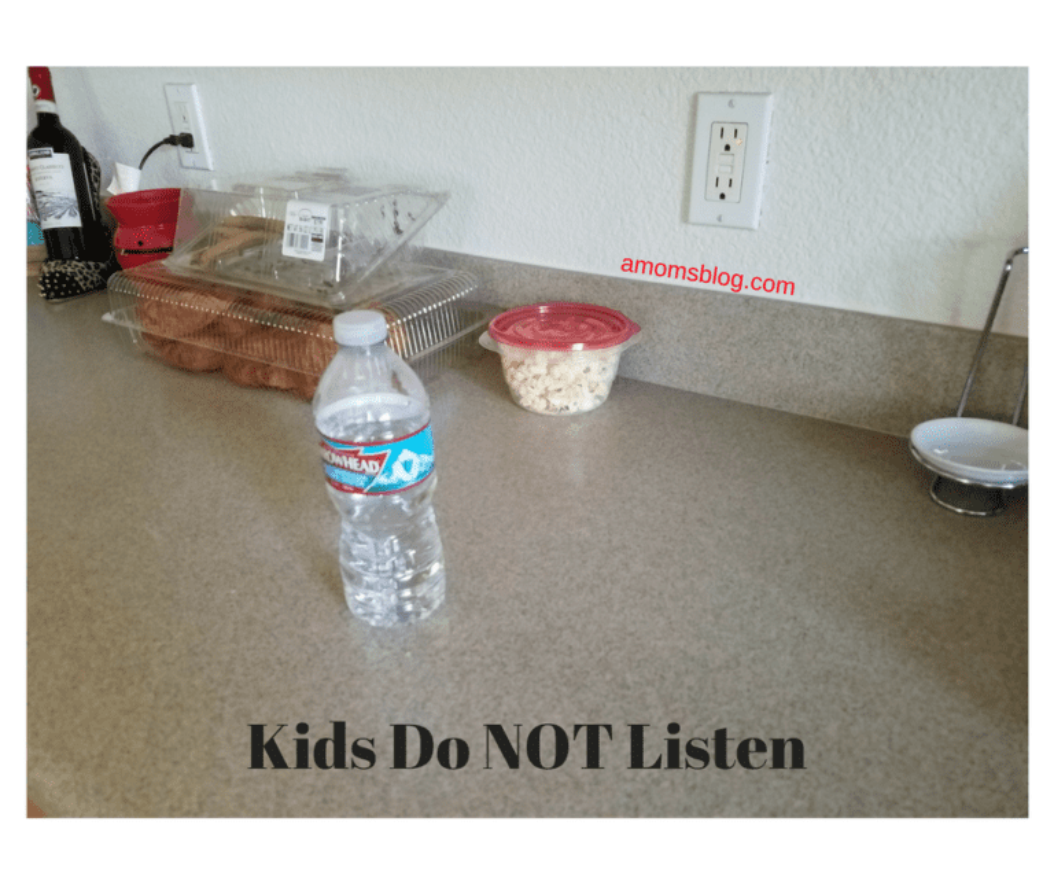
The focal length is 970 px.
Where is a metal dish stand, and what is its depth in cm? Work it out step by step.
Position in the image: (969, 487)
Edges: (964, 512), (1013, 251)
Span in the image = √((1013 - 964)² + (512 - 251)²) = 266 px
Actual span ≈ 20.6 cm
Distance from the camera = focal length · actual span / span in the image = 970 · 20.6 / 266 = 75.1 cm
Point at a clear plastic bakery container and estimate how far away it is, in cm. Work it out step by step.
Position in the image: (293, 326)
Edges: (106, 320), (496, 312)
Span in the image = √((496 - 106)² + (320 - 312)²) = 390 px
Actual span ≈ 38.3 cm
Distance from the camera = focal length · actual span / span in the image = 970 · 38.3 / 390 = 95.3 cm
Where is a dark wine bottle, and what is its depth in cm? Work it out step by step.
Position in the image: (62, 181)
Edges: (34, 67), (80, 260)
Span in the image = √((80 - 34)² + (260 - 67)²) = 198 px
Actual span ≈ 23.5 cm
Distance from the camera = focal length · actual span / span in the image = 970 · 23.5 / 198 = 115.1 cm
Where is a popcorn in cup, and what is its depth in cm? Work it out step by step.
Position in the image: (560, 354)
Edges: (479, 342), (634, 342)
Span in the image = 634 - 479 = 155 px
Actual span ≈ 14.0 cm
Distance from the camera = focal length · actual span / span in the image = 970 · 14.0 / 155 = 87.6 cm
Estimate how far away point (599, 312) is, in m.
0.918
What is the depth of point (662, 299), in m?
0.902
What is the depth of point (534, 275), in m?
0.966
